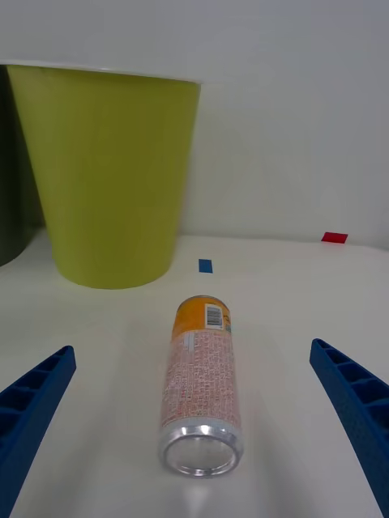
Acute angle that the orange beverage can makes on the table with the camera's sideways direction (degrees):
90°
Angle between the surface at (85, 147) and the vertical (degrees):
7°
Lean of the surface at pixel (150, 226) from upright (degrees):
4°
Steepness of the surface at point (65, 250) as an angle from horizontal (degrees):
85°
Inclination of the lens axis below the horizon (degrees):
28°
